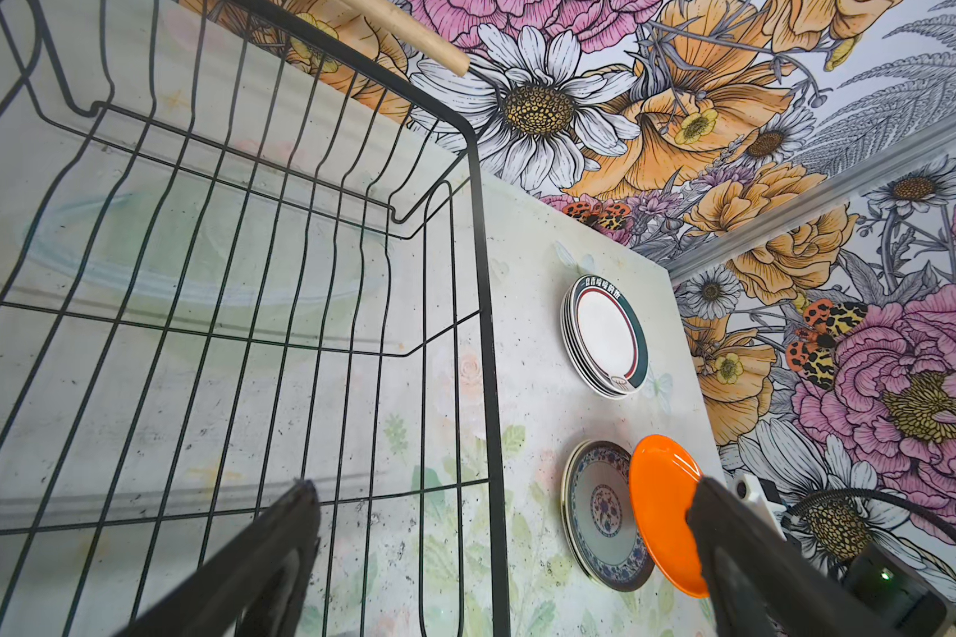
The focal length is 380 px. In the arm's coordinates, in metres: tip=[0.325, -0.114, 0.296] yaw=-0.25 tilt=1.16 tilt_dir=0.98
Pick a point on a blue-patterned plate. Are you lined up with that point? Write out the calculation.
Blue-patterned plate: at (600, 511)
Spot straight below the gripper: (276, 539)
Offset right in the image ≈ 0.353 m
Offset up in the image ≈ 0.029 m
Image right, in the arm's axes = (cos(yaw), sin(yaw)) = (cos(-0.25), sin(-0.25)) = (0.969, -0.247)
Image up, in the arm's axes = (-sin(yaw), cos(yaw)) = (0.247, 0.969)
Move = offset right × image right + offset up × image up = 0.353 × (0.969, -0.247) + 0.029 × (0.247, 0.969) = (0.349, -0.059) m
Goal = tip + move = (0.325, -0.114) + (0.349, -0.059) = (0.674, -0.173) m
Distance to move = √(0.349² + (-0.059)²) = 0.354 m
Lined up (within 0.02 m)? 0.354 ≥ 0.02, so no
